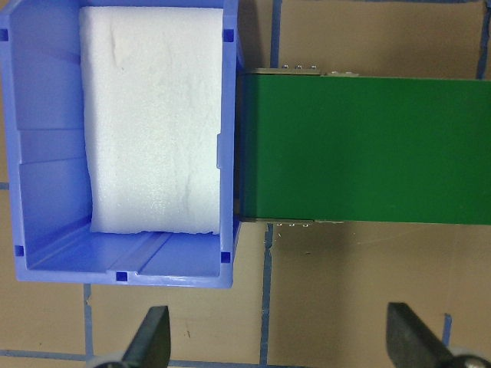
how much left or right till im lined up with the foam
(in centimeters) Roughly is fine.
Estimate: 12 centimetres to the left.
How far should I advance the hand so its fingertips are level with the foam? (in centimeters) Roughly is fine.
Around 25 centimetres to go.
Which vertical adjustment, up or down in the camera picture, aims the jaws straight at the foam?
The answer is up.
